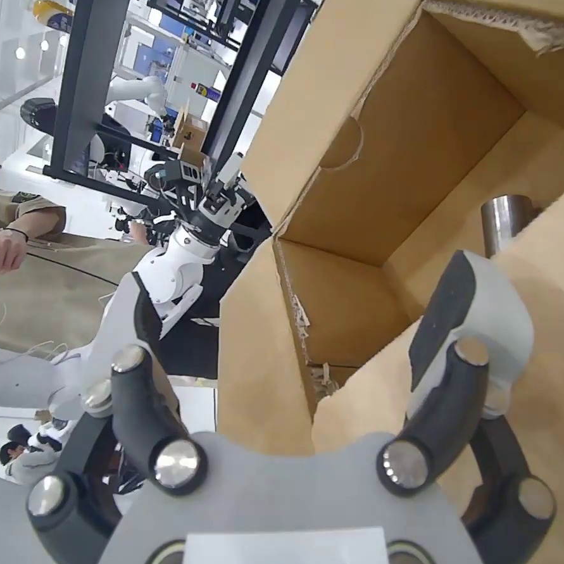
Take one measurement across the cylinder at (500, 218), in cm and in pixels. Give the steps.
Real size ≈ 4.4 cm
Edge pixels: (483, 235), (526, 196)
Size in pixels = √((526 - 483)² + (235 - 196)²) = 58 px
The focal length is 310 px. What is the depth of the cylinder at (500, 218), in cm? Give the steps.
Distance from the camera = focal length × real size / size in pixels = 310 × 4.4 / 58 = 23.5 cm
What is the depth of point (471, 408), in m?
0.067
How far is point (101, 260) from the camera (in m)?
0.703
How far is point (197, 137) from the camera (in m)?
1.632
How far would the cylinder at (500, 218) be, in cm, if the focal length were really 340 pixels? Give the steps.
Distance from the camera = focal length × real size / size in pixels = 340 × 4.4 / 58 = 25.8 cm
